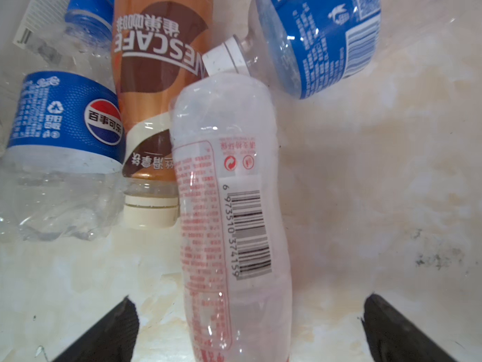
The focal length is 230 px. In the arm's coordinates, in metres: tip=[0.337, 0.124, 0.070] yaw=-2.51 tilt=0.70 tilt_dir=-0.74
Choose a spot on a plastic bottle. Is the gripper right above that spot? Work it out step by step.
Plastic bottle: at (235, 259)
Where the gripper would land: (250, 303)
Gap right in the image ≈ -0.006 m
Gap up in the image ≈ 0.017 m
Image right, in the arm's axes = (cos(yaw), sin(yaw)) = (cos(-2.51), sin(-2.51)) = (-0.807, -0.590)
Image up, in the arm's axes = (-sin(yaw), cos(yaw)) = (0.590, -0.807)
Move = gap right × image right + gap up × image up = -0.006 × (-0.807, -0.590) + 0.017 × (0.590, -0.807) = (0.015, -0.010) m
New position = tip + move = (0.337, 0.124) + (0.015, -0.010) = (0.352, 0.114) m
Length of the move = √(0.015² + (-0.010)²) = 0.018 m
Lined up (within 0.02 m)? 0.018 < 0.02, so yes
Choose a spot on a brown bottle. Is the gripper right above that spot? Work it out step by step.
Brown bottle: at (163, 18)
Where the gripper would land: (250, 303)
Gap right in the image ≈ -0.044 m
Gap up in the image ≈ 0.134 m
Image right, in the arm's axes = (cos(yaw), sin(yaw)) = (cos(-2.51), sin(-2.51)) = (-0.807, -0.590)
Image up, in the arm's axes = (-sin(yaw), cos(yaw)) = (0.590, -0.807)
Move = gap right × image right + gap up × image up = -0.044 × (-0.807, -0.590) + 0.134 × (0.590, -0.807) = (0.115, -0.082) m
New position = tip + move = (0.337, 0.124) + (0.115, -0.082) = (0.452, 0.042) m
Length of the move = √(0.115² + (-0.082)²) = 0.141 m
Lined up (within 0.02 m)? 0.141 ≥ 0.02, so no
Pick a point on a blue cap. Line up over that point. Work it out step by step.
Blue cap: at (86, 2)
Where the gripper would land: (250, 303)
Gap right in the image ≈ -0.112 m
Gap up in the image ≈ 0.172 m
Image right, in the arm's axes = (cos(yaw), sin(yaw)) = (cos(-2.51), sin(-2.51)) = (-0.807, -0.590)
Image up, in the arm's axes = (-sin(yaw), cos(yaw)) = (0.590, -0.807)
Move = gap right × image right + gap up × image up = -0.112 × (-0.807, -0.590) + 0.172 × (0.590, -0.807) = (0.192, -0.073) m
New position = tip + move = (0.337, 0.124) + (0.192, -0.073) = (0.529, 0.051) m
Length of the move = √(0.192² + (-0.073)²) = 0.205 m
Lined up to begin with (within 0.02 m)? 0.205 ≥ 0.02, so no
